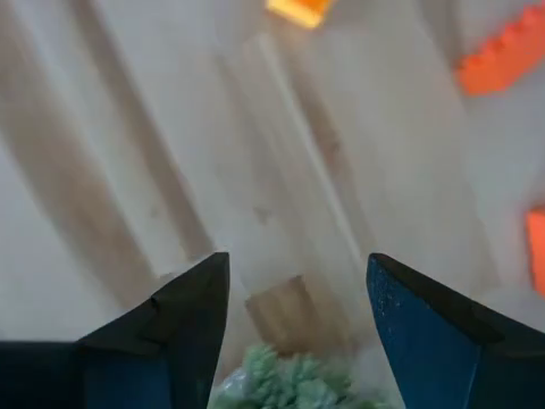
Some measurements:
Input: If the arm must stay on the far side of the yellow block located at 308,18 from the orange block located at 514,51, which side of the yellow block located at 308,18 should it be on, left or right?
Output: left
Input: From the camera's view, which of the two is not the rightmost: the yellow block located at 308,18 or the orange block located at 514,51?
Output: the yellow block
